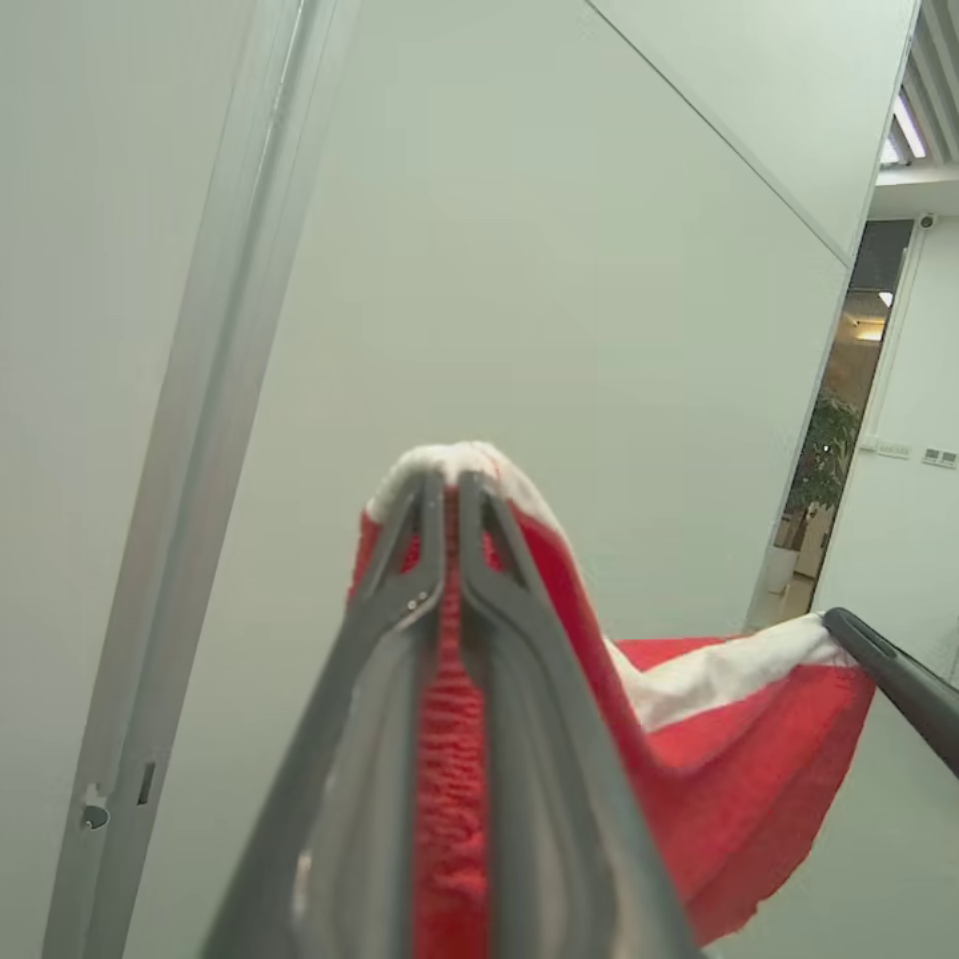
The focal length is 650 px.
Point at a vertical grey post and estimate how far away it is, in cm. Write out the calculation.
Location: (247, 184)
Edge pixels: (144, 465), (234, 487)
Size in pixels = sqrt((234 - 144)^2 + (487 - 465)^2) = 93 px
Actual size: about 6.7 cm
Distance = focal length * actual size / size in pixels = 650 * 6.7 / 93 = 46.8 cm
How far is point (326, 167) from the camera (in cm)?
48.7
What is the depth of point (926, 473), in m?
3.05
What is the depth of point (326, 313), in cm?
51.2
